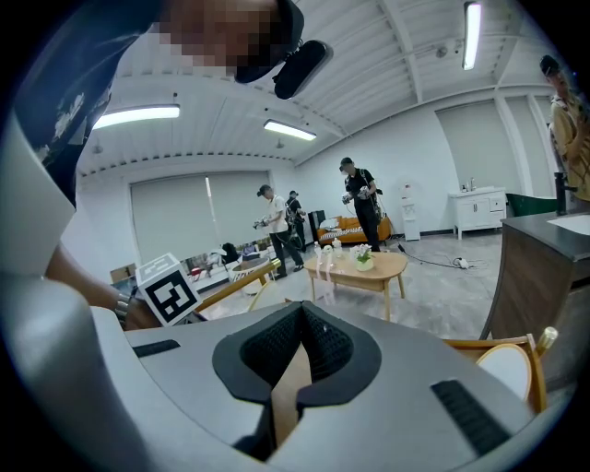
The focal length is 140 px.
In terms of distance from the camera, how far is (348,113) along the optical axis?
2269mm

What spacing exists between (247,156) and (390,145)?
11.321 feet

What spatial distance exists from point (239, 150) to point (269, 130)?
0.964 meters

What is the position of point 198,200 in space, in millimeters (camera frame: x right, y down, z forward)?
(-2363, -810, 2720)

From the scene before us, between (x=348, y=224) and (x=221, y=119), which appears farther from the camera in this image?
(x=348, y=224)

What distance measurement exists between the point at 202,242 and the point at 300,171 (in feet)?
11.450

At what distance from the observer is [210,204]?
2.900m

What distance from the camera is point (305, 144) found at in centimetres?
338.8

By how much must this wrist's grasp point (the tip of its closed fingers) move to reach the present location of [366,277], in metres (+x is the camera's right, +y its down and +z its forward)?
(0.442, 0.231, 0.765)

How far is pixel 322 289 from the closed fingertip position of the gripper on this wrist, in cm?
175.2

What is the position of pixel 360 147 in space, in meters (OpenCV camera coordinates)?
(1.398, -2.087, 2.848)

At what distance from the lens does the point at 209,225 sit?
113.55 inches

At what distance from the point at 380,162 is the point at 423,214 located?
145.5 centimetres

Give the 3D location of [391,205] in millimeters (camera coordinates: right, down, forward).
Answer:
(1991, -685, 2766)

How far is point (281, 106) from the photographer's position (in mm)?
1677

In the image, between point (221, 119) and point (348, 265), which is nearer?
point (348, 265)

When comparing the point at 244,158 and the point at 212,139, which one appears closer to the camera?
the point at 212,139

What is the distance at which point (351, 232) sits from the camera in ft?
10.047

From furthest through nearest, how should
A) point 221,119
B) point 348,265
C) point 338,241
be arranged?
point 221,119, point 338,241, point 348,265

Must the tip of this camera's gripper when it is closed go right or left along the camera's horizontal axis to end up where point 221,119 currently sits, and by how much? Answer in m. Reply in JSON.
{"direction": "left", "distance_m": 1.325}

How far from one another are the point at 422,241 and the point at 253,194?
13.381ft

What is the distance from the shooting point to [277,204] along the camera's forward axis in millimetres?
2181

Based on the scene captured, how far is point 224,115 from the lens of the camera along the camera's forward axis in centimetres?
166.5

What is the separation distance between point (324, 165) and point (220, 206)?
2.948 m

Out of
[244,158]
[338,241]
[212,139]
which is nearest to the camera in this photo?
[338,241]

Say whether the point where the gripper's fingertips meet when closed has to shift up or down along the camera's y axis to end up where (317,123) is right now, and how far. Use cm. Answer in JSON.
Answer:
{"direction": "up", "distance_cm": 221.9}

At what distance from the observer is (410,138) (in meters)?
2.064
